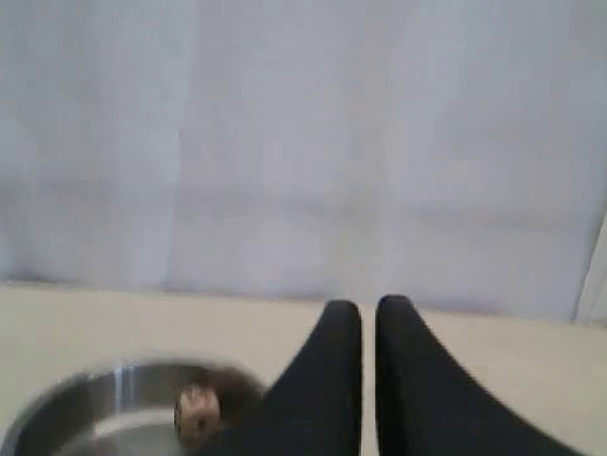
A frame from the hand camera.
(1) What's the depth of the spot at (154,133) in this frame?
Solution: ~0.659m
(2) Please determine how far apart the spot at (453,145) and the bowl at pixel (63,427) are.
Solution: ~0.439m
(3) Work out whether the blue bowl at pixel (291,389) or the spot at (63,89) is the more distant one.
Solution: I can't see the blue bowl here.
